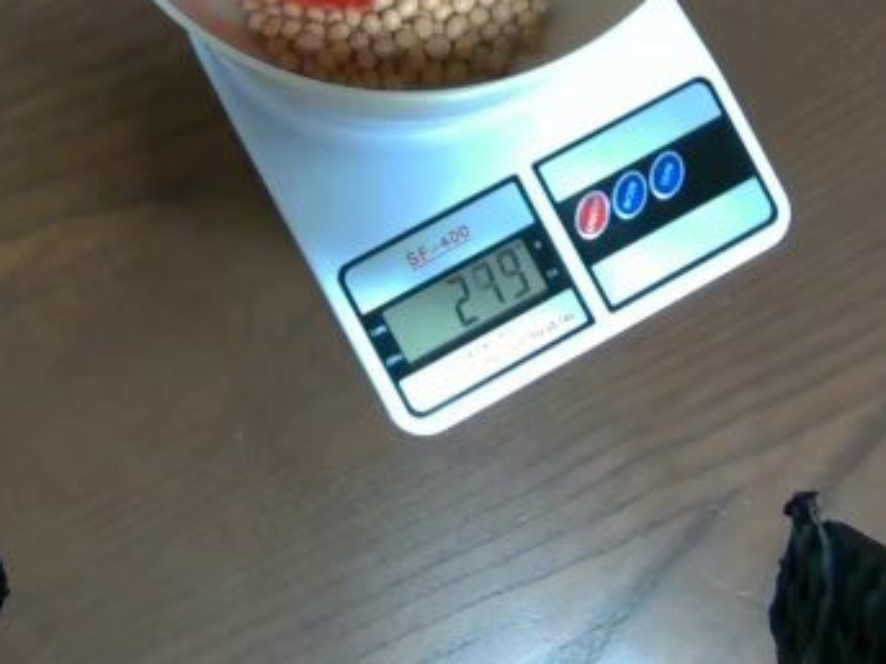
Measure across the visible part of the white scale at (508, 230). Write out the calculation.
Physical span ≈ 15.1 cm
Edge pixels: (300, 244), (696, 34)
Span in pixels = √((696 - 300)² + (244 - 34)²) = 448 px
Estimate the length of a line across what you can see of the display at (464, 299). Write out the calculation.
Physical span ≈ 5.1 cm
Edge pixels: (395, 334), (535, 264)
Span in pixels = √((535 - 395)² + (334 - 264)²) = 157 px
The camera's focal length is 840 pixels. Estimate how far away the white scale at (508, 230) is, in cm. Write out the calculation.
Distance = focal length × physical span / span in pixels = 840 × 15.1 / 448 = 28.3 cm
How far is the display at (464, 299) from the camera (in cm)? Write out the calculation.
Distance = focal length × physical span / span in pixels = 840 × 5.1 / 157 = 27.3 cm
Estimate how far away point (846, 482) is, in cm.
27.8
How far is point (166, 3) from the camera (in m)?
0.194
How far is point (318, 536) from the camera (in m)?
0.276
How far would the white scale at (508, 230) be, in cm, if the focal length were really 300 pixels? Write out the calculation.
Distance = focal length × physical span / span in pixels = 300 × 15.1 / 448 = 10.1 cm
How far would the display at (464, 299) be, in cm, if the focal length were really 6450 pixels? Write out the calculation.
Distance = focal length × physical span / span in pixels = 6450 × 5.1 / 157 = 209.5 cm
